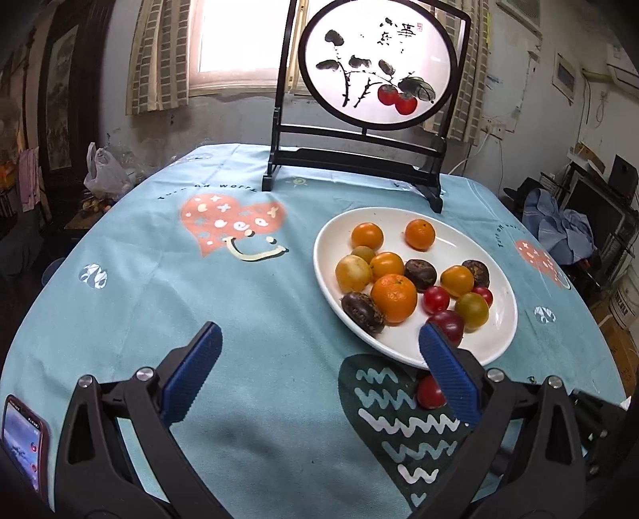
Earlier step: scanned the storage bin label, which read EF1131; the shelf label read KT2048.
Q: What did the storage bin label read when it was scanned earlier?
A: EF1131
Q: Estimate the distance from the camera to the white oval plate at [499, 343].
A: That's 18.4 centimetres.
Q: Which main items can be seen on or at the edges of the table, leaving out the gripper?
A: Plate of fruit, round framed picture on a black stand, loose red fruit, phone
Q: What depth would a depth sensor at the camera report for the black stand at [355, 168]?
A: The depth is 48.3 centimetres.
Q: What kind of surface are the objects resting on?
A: They are on a table covered with a light blue cloth printed with hearts and smiles.
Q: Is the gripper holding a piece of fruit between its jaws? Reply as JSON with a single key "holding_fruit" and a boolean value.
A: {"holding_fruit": false}
